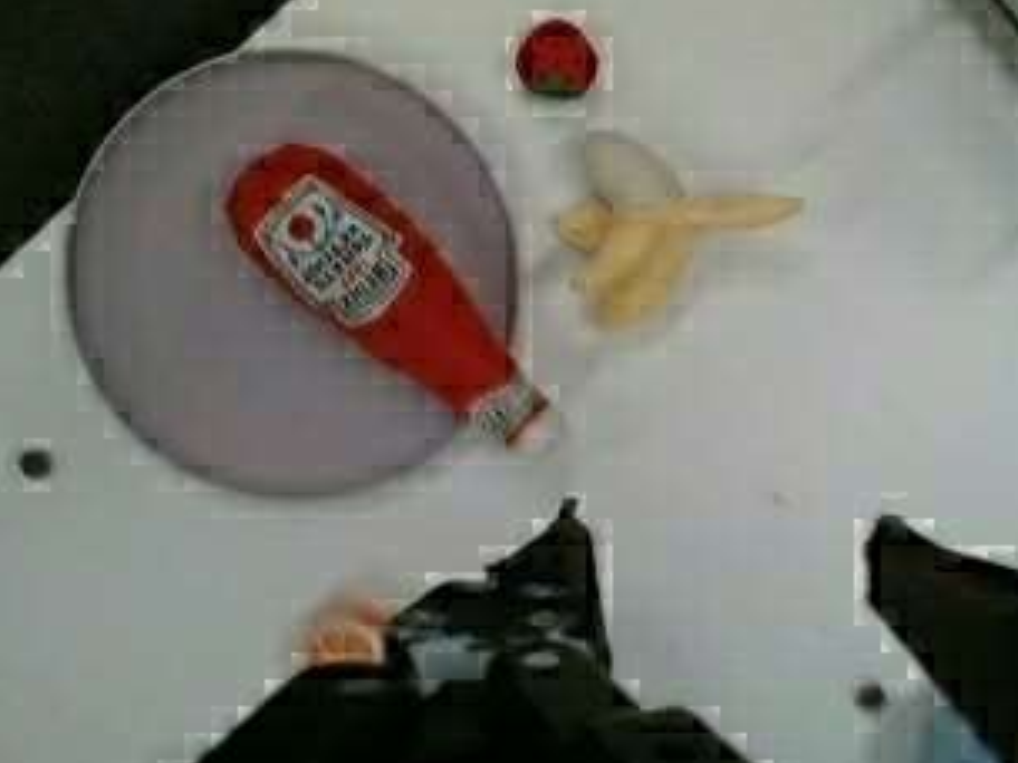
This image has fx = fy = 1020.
Give me the width of the small strawberry at pixel [557, 61], please.
4.3 cm.

I want to know how far the ketchup at pixel [339, 245] is from the camera.
51.6 cm.

How far away does the small strawberry at pixel [557, 61] sit from the point where this was shot?
57.6 cm.

